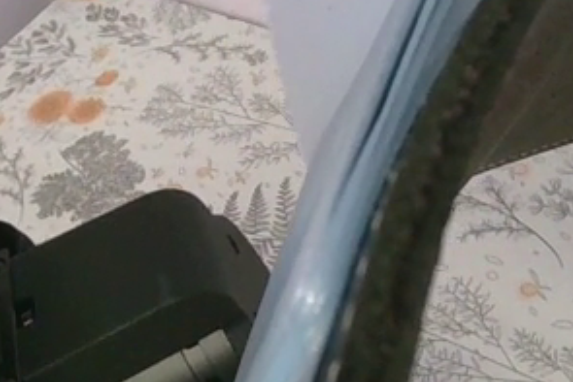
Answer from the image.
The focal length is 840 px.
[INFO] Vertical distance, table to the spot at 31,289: 0.276 m.
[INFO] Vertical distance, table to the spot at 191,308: 0.274 m.
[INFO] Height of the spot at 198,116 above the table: 0.000 m.
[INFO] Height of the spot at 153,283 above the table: 0.278 m.
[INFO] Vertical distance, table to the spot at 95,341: 0.276 m.
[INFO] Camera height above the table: 0.419 m.
